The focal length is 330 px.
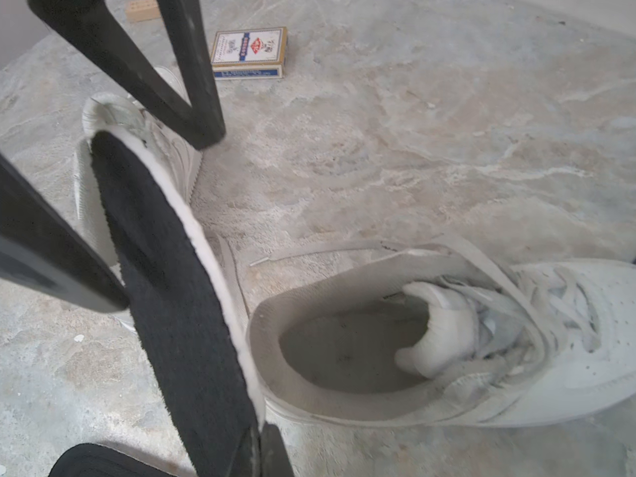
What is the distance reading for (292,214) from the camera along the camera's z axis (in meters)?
0.33

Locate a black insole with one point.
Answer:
(178,296)

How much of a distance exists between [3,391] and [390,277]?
344 mm

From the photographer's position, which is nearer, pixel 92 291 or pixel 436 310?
pixel 92 291

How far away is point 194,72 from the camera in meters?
0.12

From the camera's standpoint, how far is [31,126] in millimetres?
388

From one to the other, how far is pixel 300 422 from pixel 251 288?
110 millimetres

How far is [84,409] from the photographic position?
0.819 ft

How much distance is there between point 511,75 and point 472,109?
0.06 metres

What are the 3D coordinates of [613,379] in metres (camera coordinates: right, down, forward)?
(0.170, 0.078, 0.230)

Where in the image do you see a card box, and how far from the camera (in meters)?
(247,52), 0.398 meters

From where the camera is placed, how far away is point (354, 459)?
9.64 inches

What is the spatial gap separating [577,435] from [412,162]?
0.23 metres

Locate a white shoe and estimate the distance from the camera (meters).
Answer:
[466,347], 0.171 meters

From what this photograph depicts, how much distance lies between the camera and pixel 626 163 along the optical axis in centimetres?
35.5

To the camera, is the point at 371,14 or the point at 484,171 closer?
the point at 484,171

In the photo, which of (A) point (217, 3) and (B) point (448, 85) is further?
(A) point (217, 3)

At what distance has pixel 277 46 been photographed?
1.313 feet

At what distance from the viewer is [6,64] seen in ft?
1.52

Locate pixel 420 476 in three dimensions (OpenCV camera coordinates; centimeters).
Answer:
(6.8, 15.4, 24.3)
